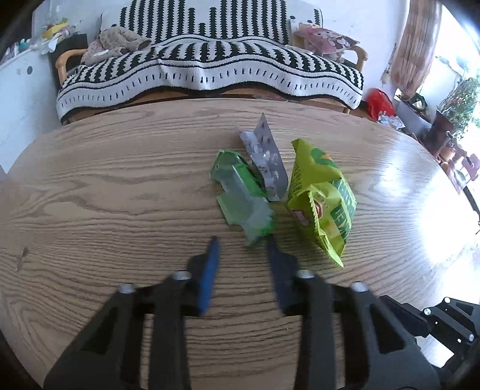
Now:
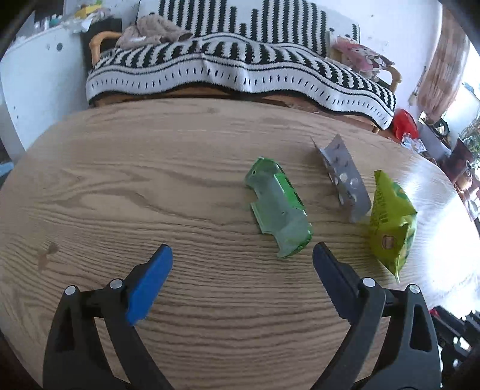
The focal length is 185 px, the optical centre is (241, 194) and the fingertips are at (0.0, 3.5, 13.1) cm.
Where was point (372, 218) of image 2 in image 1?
[288, 192]
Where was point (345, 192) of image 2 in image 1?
[269, 170]
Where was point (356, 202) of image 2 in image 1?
[278, 179]
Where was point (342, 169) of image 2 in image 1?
[266, 147]
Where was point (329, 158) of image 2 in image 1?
[255, 138]
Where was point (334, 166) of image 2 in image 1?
[258, 146]
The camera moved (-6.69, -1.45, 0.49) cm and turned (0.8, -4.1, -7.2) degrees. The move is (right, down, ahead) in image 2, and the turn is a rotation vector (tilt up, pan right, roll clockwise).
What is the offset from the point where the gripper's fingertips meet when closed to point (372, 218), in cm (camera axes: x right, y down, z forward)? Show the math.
Match in image 1: (288, 192)
Lens distortion: too large to triangulate
Depth ≈ 13.7 cm
Right of the camera ≈ 12.0 cm
Down from the camera ≈ 2.2 cm
From the fingertips = (right, down, depth) - fingertips = (12.0, 2.2, 13.7) - (0.0, 3.5, 13.1) = (12.0, -1.3, 0.6) cm
If I closed now, would that point be between the fingertips? no
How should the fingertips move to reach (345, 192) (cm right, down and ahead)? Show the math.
Match in image 1: (269, 170)
Lens distortion: too large to triangulate
Depth ≈ 15.7 cm
Right of the camera ≈ 10.0 cm
Down from the camera ≈ -0.2 cm
From the fingertips = (right, down, depth) - fingertips = (10.0, -0.2, 15.7) - (0.0, 3.5, 13.1) = (10.0, -3.7, 2.6) cm
If I closed now, would that point be between the fingertips? no
